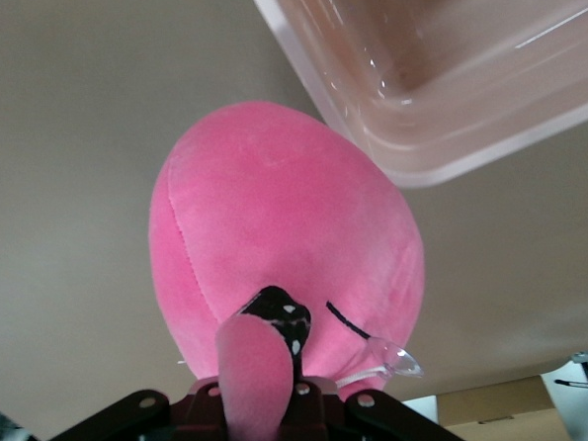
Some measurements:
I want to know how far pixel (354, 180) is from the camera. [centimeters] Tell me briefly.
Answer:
The depth of pixel (354, 180) is 22.0 centimeters.
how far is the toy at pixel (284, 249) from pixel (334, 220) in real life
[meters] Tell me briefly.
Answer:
Straight-line distance, pixel (334, 220) to the toy at pixel (284, 249): 0.033 meters.
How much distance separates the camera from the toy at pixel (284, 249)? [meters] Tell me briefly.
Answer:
From the lens, the toy at pixel (284, 249) is about 0.196 meters away.
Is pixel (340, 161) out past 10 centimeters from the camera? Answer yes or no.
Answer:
yes
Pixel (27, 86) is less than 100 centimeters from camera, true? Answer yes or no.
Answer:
yes
